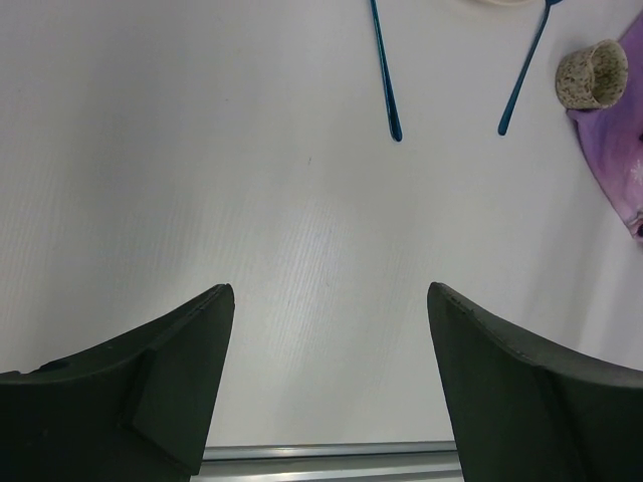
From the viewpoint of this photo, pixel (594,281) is 53.7 centimetres away.
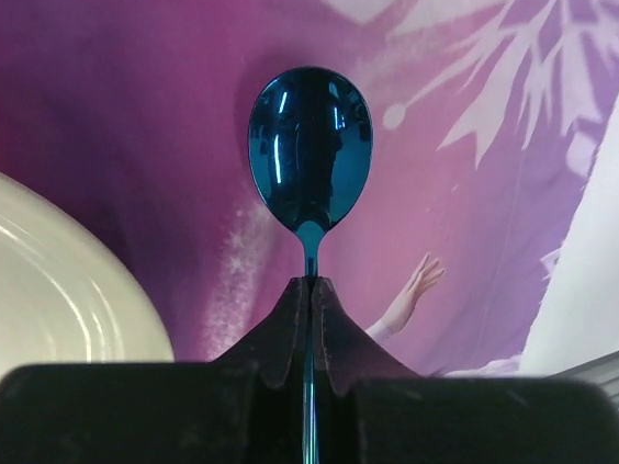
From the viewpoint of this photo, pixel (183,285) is 16.1 centimetres away.
